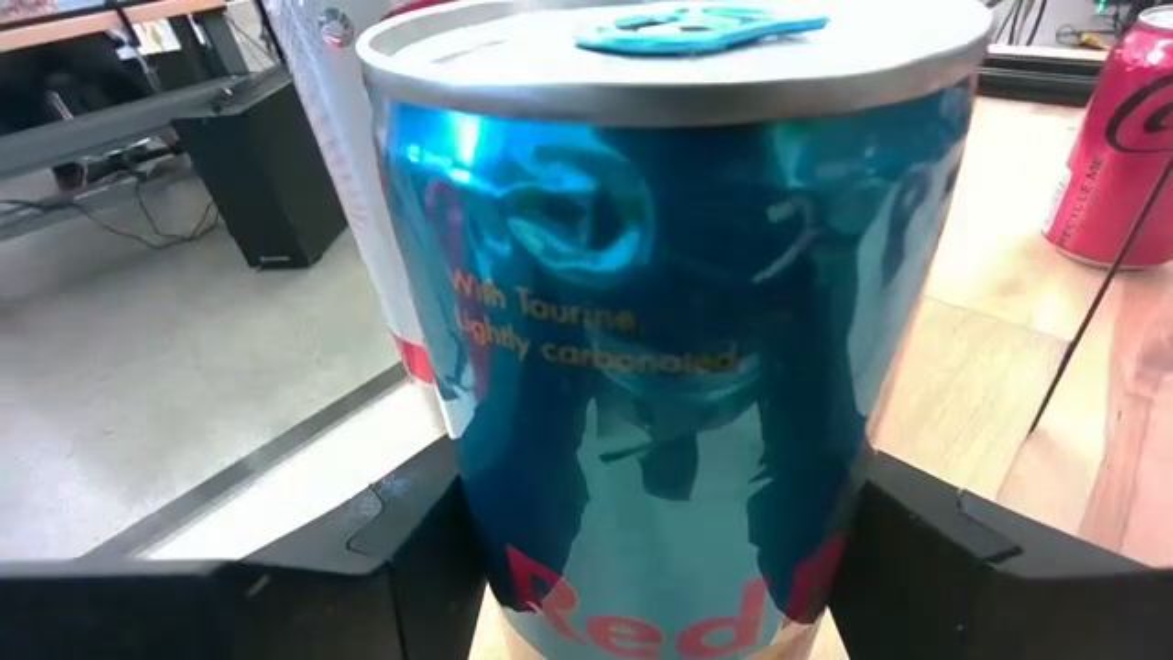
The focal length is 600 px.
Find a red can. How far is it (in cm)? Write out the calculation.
Location: (1122, 153)
Opposite edges: (1107, 57), (1107, 264)
Apparent size = 264 - 57 = 207 px
Actual size: about 10.7 cm
Distance from the camera = focal length * actual size / apparent size = 600 * 10.7 / 207 = 31.0 cm
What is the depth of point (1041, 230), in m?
0.363
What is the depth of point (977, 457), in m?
0.190
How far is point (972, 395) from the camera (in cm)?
20.9
